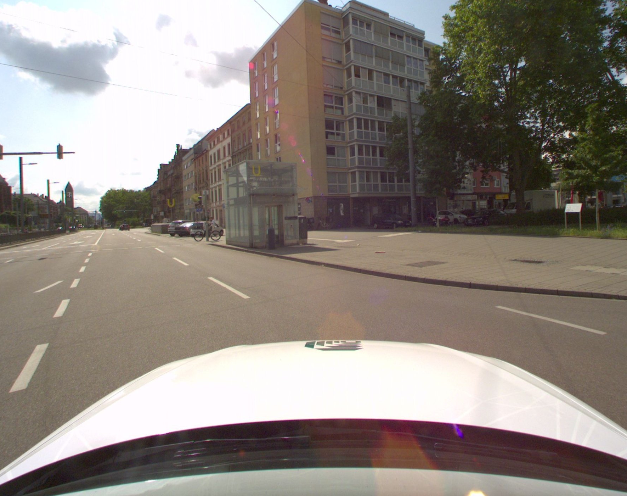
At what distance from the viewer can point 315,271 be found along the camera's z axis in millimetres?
10182

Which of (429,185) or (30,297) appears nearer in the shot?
(30,297)

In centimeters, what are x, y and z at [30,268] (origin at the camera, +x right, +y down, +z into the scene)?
(-1044, 70, 1338)

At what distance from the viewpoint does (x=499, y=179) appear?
49601mm

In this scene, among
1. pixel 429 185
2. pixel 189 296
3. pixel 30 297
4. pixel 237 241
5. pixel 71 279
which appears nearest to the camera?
pixel 189 296

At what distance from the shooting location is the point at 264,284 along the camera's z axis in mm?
8555

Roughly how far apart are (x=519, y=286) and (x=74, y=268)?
14.0 m

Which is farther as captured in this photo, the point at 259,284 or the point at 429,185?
the point at 429,185

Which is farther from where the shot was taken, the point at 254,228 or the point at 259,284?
the point at 254,228

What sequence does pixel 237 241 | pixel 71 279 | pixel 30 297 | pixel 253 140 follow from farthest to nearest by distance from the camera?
pixel 253 140
pixel 237 241
pixel 71 279
pixel 30 297

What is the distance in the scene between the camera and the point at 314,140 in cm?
3299

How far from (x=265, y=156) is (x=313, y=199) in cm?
1266

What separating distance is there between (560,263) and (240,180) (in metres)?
13.8

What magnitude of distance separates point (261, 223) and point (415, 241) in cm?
773

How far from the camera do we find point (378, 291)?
23.6 ft

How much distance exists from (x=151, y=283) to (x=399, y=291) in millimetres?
6343

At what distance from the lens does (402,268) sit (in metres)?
9.33

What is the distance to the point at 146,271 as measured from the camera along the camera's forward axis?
1139 centimetres

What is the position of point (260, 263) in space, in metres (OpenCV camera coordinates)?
(-1.80, 0.51, 12.06)

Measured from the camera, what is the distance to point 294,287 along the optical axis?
26.5 feet

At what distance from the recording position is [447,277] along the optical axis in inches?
311

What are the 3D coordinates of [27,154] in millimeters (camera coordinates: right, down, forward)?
(-16178, -5278, 19739)

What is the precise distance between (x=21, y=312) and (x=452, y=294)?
809 centimetres
